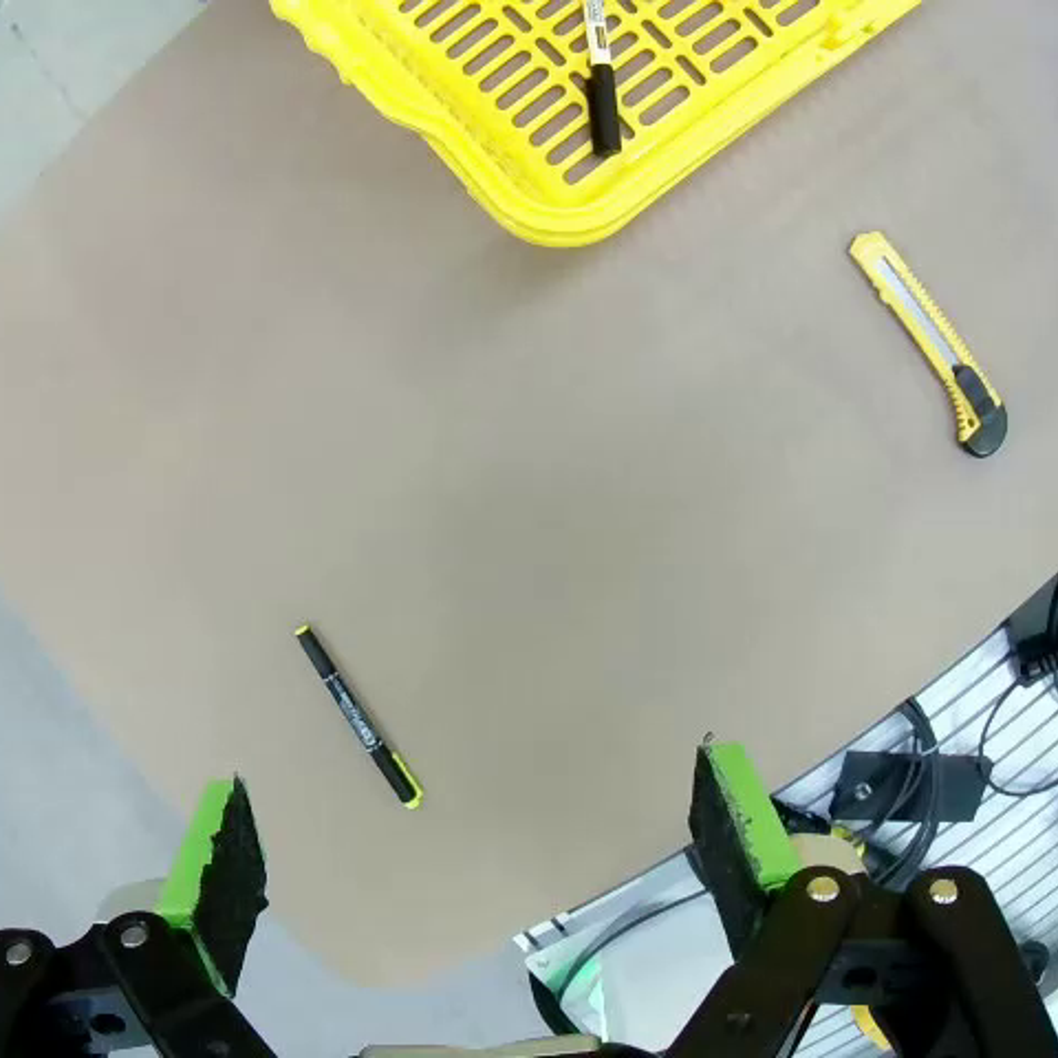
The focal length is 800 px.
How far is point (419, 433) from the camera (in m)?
0.438
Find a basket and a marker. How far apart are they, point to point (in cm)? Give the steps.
Basket: at (479, 76), depth ≈ 38.1 cm
Marker: at (371, 739), depth ≈ 47.6 cm
Difference in the image plane ≈ 37.7 cm
Depth difference = 47.6 − 38.1 = 9.5 cm
Distance = √(difference in the image plane² + depth difference²) = √(37.7² + 9.5²) = 38.9 cm
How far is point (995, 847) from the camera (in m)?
0.569
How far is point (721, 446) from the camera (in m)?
0.411
